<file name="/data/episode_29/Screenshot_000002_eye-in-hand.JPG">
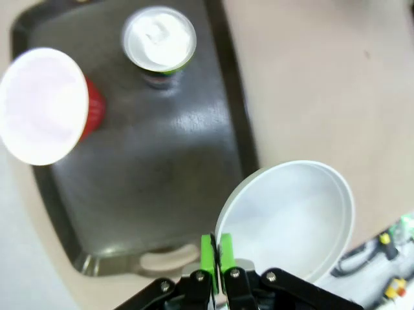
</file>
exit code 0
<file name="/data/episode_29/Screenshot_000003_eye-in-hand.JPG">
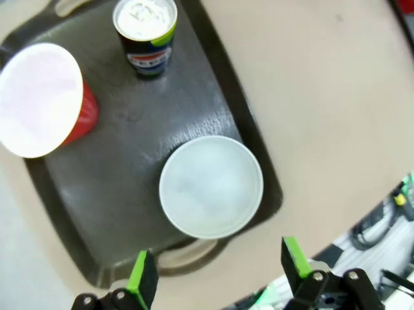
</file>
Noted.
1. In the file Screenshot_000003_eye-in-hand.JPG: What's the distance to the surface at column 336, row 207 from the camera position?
35.9 cm
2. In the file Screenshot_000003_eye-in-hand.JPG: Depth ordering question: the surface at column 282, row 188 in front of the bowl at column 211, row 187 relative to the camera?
nope
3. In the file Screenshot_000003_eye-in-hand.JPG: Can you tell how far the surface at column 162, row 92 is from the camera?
28.8 cm
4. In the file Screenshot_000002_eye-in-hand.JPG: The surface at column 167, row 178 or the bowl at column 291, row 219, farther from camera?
the surface at column 167, row 178
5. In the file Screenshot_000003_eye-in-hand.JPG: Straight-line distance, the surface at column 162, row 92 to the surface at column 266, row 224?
24.4 cm
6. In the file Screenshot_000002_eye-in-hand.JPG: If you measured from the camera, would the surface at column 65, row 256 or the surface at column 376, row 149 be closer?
the surface at column 65, row 256
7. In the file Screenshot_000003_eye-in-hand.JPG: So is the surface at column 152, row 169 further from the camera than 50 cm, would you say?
nope
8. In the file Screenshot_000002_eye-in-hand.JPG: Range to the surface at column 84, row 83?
15.5 cm
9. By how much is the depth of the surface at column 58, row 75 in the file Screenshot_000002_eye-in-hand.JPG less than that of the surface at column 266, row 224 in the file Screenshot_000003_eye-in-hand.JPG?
18.6 cm
